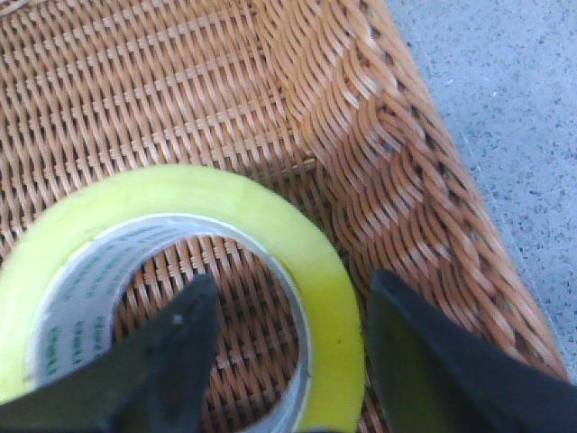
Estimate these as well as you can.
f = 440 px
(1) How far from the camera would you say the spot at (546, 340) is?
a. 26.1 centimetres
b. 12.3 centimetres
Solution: b. 12.3 centimetres
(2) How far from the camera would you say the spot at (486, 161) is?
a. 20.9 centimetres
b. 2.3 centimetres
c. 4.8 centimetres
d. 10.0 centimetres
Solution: a. 20.9 centimetres
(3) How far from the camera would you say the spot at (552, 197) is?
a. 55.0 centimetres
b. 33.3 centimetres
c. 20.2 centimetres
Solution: c. 20.2 centimetres
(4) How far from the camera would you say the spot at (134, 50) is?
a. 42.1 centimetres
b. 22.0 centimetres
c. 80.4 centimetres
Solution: b. 22.0 centimetres
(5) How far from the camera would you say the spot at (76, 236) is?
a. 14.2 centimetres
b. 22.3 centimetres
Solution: a. 14.2 centimetres
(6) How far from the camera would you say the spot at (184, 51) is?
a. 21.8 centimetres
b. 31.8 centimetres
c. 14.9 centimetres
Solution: a. 21.8 centimetres
